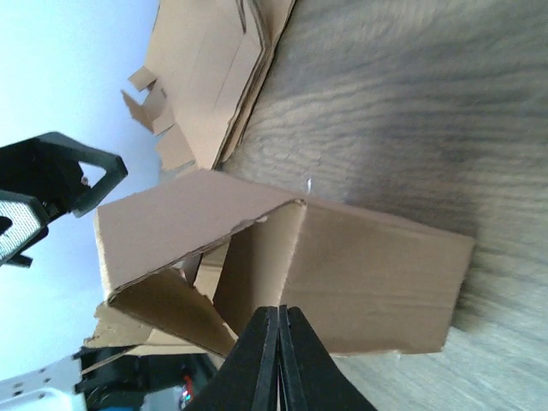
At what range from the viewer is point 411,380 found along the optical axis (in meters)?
0.200

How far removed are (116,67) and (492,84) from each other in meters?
0.707

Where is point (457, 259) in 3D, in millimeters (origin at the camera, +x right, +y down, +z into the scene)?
(87, 25, 156)

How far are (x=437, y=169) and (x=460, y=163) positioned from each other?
0.013 metres

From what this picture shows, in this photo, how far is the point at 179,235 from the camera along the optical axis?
11.5 centimetres

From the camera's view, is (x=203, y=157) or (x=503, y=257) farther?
(x=203, y=157)

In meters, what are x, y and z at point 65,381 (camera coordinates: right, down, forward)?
(-0.264, 0.225, 0.422)

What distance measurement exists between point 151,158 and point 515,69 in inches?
27.79

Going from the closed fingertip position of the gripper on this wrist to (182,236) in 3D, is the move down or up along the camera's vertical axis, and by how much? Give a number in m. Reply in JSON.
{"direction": "up", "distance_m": 0.024}

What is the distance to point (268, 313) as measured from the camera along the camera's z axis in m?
0.086

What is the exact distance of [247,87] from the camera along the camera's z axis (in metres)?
0.348

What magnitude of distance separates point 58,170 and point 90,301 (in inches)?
23.21

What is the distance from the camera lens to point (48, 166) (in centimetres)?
24.7

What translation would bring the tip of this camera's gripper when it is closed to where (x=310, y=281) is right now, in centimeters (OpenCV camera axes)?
(1.2, -0.7, 2.4)

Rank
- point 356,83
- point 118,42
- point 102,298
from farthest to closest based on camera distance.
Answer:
point 102,298 → point 118,42 → point 356,83

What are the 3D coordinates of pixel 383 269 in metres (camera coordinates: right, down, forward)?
(0.044, 0.026, 0.133)

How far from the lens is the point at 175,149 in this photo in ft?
1.555

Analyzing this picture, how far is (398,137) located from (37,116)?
2.224 ft

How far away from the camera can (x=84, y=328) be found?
72.9 cm

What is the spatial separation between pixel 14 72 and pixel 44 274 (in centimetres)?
38.7

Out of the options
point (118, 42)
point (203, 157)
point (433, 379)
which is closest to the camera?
point (433, 379)

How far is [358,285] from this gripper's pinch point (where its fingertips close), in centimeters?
4.7

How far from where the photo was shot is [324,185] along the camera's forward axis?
0.880 ft

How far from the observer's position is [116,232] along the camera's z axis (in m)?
0.130

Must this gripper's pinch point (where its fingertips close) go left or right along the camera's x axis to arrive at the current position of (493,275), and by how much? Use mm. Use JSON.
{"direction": "right", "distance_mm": 107}

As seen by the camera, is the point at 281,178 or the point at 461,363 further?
the point at 281,178
